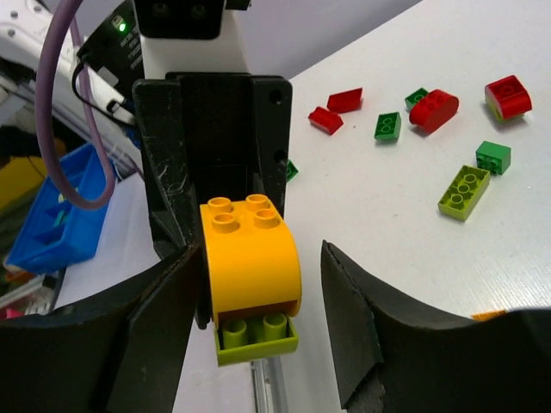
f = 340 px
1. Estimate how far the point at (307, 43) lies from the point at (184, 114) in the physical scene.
667 mm
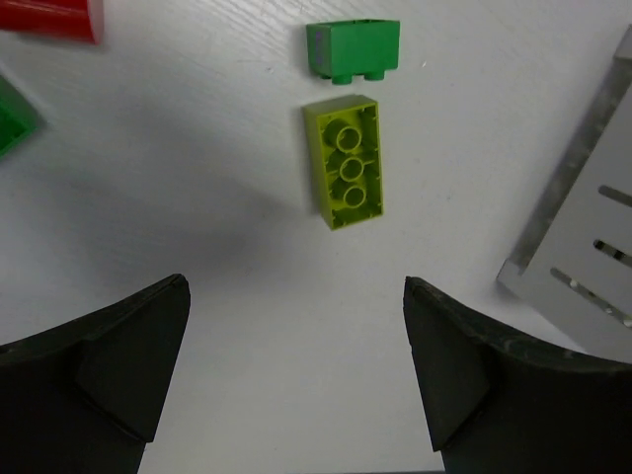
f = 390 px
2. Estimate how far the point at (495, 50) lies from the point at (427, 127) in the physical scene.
55 mm
